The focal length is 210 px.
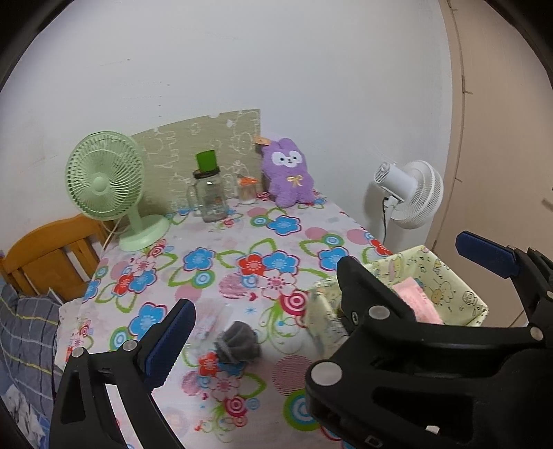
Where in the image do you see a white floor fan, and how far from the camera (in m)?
[411, 197], 0.673 m

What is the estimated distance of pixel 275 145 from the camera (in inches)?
23.71

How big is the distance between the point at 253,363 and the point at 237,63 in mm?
719

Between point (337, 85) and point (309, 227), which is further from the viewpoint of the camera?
point (337, 85)

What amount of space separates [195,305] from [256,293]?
10.8cm

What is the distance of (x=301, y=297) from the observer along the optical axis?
13.27 inches

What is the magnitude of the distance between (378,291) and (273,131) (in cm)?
65.3

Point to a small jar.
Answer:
[247,190]

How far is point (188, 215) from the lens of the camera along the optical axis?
0.60 meters

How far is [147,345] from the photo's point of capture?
0.221 feet

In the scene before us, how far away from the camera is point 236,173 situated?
0.65 meters

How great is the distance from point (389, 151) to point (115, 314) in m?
1.07

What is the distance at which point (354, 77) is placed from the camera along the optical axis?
1.844 feet

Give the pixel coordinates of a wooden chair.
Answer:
(45, 256)

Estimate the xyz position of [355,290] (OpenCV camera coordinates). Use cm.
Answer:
(3.2, 2.1, 8.4)

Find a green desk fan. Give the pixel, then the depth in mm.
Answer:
(107, 183), 327 mm

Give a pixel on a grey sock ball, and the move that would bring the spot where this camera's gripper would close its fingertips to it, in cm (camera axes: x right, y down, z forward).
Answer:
(237,347), offset (-5.0, 9.3, 10.0)

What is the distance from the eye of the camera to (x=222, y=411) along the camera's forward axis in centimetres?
19.0

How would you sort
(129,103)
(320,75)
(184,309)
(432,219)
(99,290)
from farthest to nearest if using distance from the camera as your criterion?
(432,219) > (320,75) > (129,103) > (99,290) > (184,309)

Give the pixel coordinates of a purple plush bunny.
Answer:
(289, 174)

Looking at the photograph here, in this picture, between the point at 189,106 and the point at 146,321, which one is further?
the point at 189,106

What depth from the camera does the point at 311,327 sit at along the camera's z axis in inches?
10.09

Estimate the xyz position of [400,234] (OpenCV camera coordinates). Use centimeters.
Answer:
(71.6, -4.1, 111.0)
